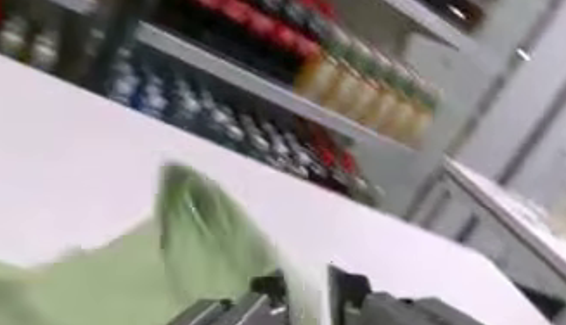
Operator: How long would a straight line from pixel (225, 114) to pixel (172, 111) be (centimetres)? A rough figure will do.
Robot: Roughly 18 cm in a straight line.
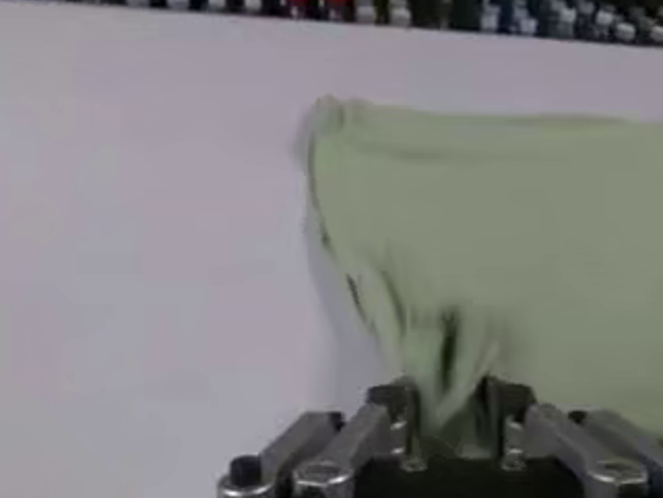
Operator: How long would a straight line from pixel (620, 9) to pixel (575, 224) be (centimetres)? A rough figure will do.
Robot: Roughly 136 cm in a straight line.
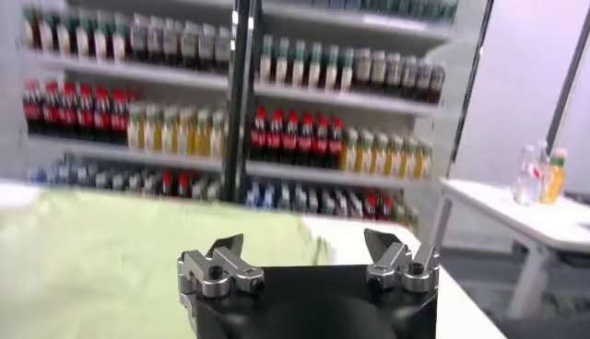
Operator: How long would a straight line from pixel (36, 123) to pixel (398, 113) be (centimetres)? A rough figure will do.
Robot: Roughly 159 cm in a straight line.
